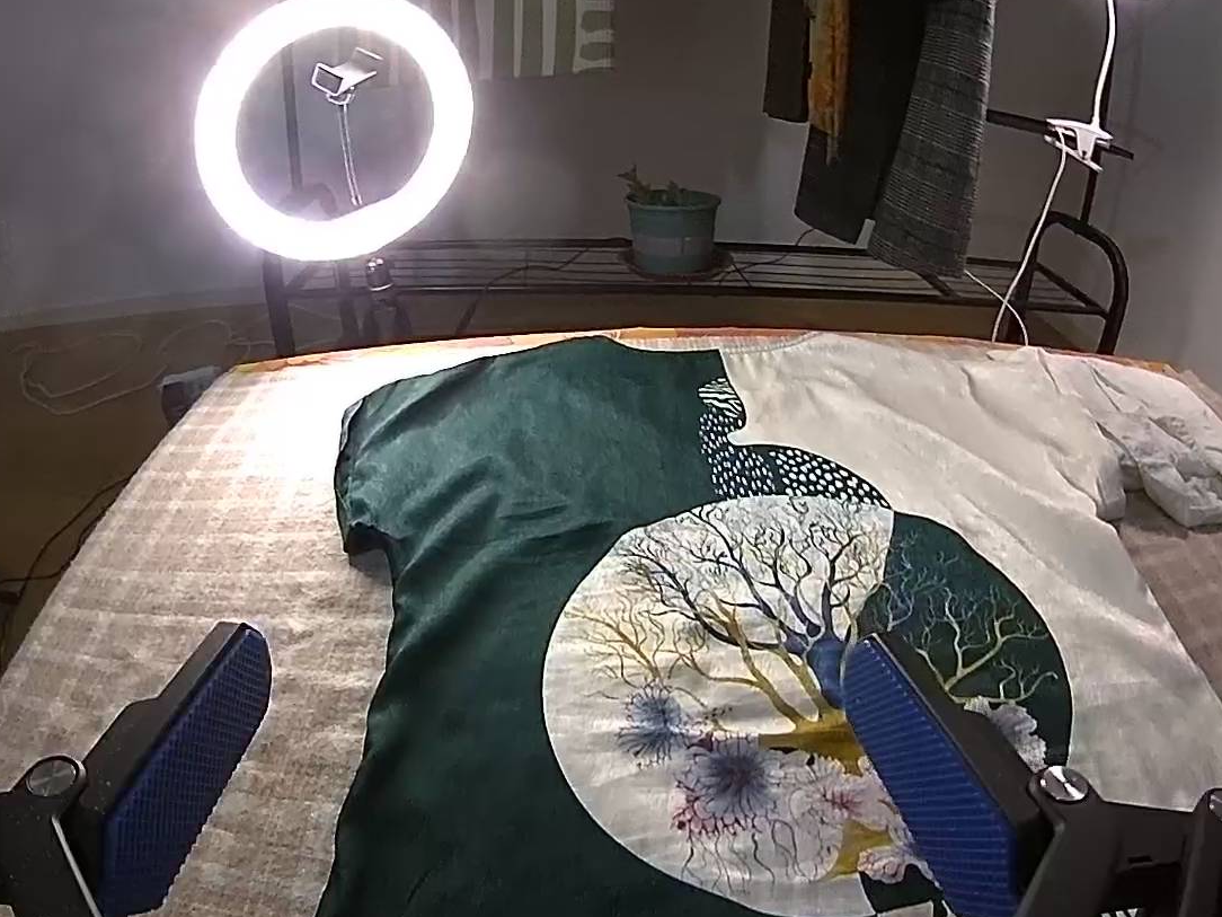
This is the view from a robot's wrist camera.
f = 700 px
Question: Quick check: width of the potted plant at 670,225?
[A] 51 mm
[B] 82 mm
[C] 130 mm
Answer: [C] 130 mm

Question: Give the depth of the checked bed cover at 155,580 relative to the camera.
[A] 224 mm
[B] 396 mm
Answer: [B] 396 mm

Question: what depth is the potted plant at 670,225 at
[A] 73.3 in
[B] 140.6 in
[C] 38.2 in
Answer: [C] 38.2 in

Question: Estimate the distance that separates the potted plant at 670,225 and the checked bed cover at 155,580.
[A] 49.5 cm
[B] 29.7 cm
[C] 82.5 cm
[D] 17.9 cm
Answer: [C] 82.5 cm

